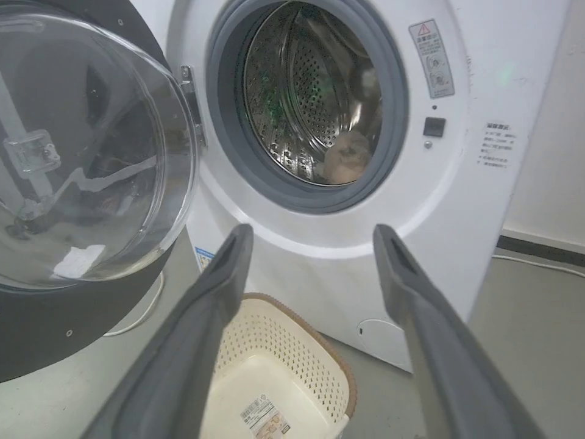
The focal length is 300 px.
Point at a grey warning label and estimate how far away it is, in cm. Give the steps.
Pixel: (431, 58)
Endpoints: (421, 22), (444, 96)
Span in the image = √((444 - 421)² + (96 - 22)²) = 77 px
True span ≈ 8.1 cm
Distance = focal length × true span / span in the image = 300 × 8.1 / 77 = 31.6 cm
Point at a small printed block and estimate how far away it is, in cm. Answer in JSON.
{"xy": [498, 145], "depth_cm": 31.0}
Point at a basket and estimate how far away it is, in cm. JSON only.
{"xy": [308, 365], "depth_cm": 54.2}
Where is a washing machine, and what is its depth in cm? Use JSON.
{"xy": [344, 263], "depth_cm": 50.6}
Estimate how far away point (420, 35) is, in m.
0.316
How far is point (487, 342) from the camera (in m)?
0.636
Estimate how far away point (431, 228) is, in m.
0.395
